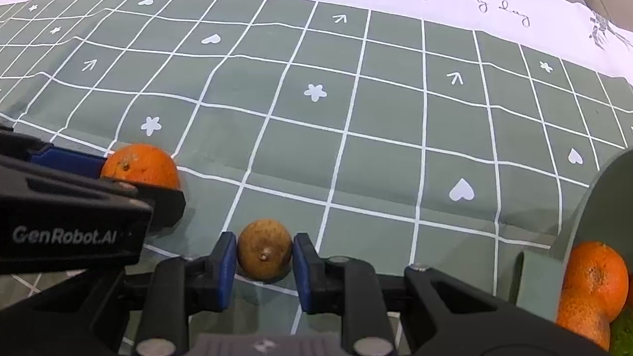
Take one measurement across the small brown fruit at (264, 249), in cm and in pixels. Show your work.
Actual size ≈ 2.5 cm
Edge pixels: (264, 218), (264, 280)
Apparent size = 280 - 218 = 62 px
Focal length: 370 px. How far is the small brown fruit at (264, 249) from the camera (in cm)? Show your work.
Distance = focal length * actual size / apparent size = 370 * 2.5 / 62 = 14.9 cm
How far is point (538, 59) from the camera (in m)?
0.25
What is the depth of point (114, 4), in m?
0.34
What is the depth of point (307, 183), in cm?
19.9
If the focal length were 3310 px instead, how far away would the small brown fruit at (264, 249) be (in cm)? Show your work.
Distance = focal length * actual size / apparent size = 3310 * 2.5 / 62 = 133.5 cm
